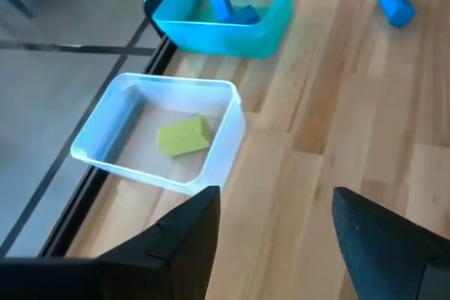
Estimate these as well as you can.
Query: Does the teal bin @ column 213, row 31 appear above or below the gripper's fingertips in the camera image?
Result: The teal bin @ column 213, row 31 appears above the gripper's fingertips in the camera image.
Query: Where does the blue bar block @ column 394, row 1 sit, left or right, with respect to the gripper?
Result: That's right.
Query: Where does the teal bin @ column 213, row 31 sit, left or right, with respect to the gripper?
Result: That's left.
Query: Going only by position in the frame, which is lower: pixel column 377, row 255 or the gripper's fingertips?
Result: Pixel column 377, row 255 is lower in the frame.
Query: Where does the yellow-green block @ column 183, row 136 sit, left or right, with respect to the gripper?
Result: That's left.
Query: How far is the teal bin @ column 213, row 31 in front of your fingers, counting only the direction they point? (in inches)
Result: Still 13 inches.
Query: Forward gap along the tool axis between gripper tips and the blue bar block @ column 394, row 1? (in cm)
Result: 32 centimetres forward.
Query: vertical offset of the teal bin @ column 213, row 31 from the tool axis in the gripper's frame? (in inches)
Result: You'd move 3 inches up.
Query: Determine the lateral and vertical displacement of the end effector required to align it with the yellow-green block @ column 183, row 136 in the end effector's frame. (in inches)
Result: You'd move 4 inches left and 2 inches down.
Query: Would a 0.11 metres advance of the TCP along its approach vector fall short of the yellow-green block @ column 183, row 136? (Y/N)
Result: Y.
